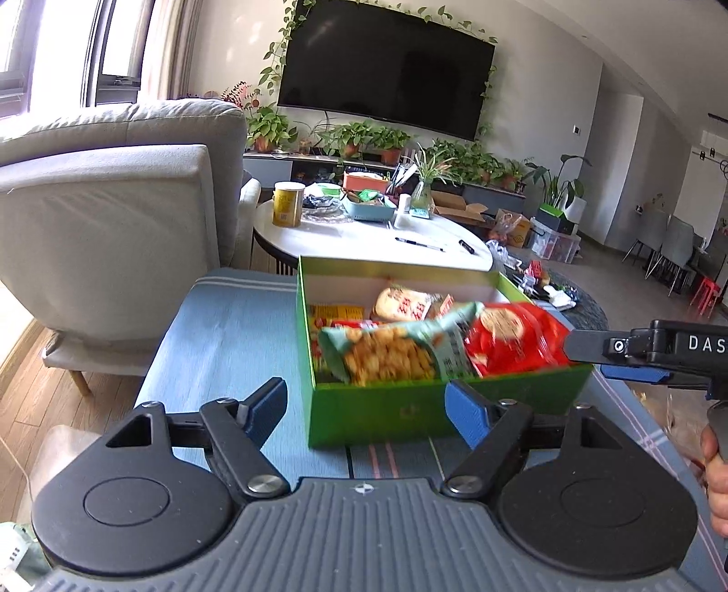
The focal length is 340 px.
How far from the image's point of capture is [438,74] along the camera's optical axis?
211.9cm

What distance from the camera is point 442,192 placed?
2.433 m

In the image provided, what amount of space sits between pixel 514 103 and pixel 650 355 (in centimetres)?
310.1

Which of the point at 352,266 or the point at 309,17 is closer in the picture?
the point at 352,266

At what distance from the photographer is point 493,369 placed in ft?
0.854

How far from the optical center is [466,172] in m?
2.455

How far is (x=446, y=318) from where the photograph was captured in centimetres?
25.5

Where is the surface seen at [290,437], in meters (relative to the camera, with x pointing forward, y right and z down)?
(0.244, -0.056, 0.102)

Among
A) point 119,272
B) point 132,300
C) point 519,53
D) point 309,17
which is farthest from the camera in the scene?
point 519,53

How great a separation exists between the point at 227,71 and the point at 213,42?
0.283m

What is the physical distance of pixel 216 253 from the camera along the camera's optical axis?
580mm

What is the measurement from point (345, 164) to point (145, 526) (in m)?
2.371

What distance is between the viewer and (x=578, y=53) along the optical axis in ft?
7.034

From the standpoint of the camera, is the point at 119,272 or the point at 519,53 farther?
the point at 519,53

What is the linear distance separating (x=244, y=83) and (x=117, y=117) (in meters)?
1.971

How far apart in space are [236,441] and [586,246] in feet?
14.272

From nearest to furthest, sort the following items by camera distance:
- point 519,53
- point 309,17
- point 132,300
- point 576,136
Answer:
point 132,300, point 309,17, point 519,53, point 576,136

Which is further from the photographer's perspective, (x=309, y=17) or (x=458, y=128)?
(x=458, y=128)

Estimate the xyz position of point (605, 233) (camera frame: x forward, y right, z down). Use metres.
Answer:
(3.488, 3.083, -0.912)

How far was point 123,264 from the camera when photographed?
446mm

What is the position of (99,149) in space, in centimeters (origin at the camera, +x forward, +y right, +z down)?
(35.0, -38.8, -22.9)

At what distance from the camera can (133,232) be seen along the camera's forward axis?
1.318ft

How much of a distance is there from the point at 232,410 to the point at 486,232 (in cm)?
271.1
